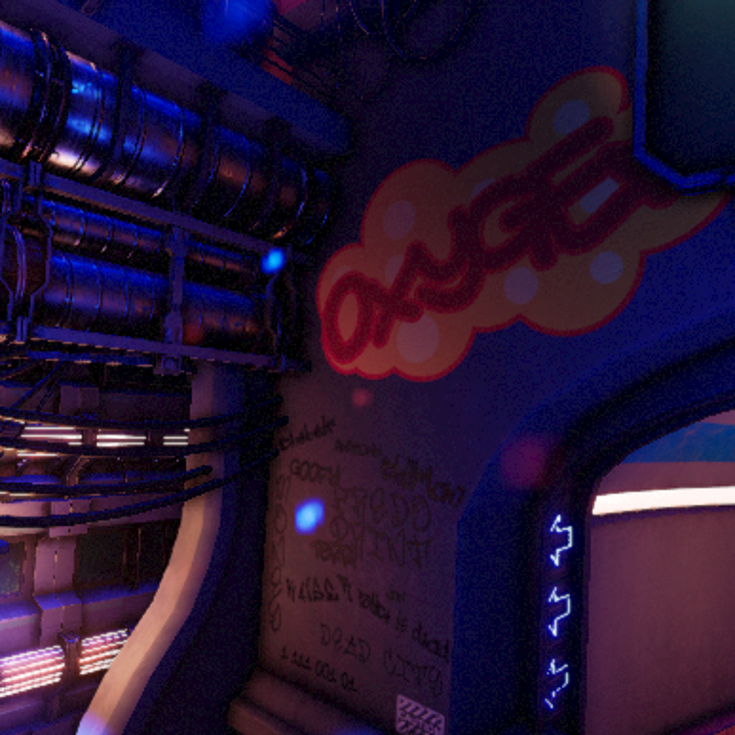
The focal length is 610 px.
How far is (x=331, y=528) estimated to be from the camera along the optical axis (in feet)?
38.5

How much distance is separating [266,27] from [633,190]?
12591 millimetres

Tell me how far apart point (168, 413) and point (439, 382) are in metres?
7.29

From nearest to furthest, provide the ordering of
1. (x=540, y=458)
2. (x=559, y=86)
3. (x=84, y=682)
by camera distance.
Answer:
(x=559, y=86), (x=540, y=458), (x=84, y=682)

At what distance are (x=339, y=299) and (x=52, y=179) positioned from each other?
18.7 ft

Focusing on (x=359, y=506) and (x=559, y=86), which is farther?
(x=359, y=506)

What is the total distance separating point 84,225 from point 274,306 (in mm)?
3838

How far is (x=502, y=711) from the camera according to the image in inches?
443

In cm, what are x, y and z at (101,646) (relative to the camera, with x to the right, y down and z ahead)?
(-577, 605, 1248)

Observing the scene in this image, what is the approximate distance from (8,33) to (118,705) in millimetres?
10602

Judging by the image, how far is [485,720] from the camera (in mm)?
10750

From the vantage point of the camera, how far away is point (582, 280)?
9.29 meters

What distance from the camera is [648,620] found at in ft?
59.3

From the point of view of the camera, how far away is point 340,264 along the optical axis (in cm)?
1219

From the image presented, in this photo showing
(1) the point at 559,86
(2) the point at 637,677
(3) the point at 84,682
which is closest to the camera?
(1) the point at 559,86

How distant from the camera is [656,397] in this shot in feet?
36.1

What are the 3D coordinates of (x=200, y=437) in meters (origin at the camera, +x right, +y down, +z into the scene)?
(-3.38, 1.41, 11.84)

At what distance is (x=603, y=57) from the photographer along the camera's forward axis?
370 inches

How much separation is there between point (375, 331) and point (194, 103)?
5171 millimetres

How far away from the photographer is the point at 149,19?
8.59m

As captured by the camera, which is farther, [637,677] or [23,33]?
[637,677]

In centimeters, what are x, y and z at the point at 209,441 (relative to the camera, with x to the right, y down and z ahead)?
(-314, 146, 1166)

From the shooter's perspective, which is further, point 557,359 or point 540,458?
point 540,458
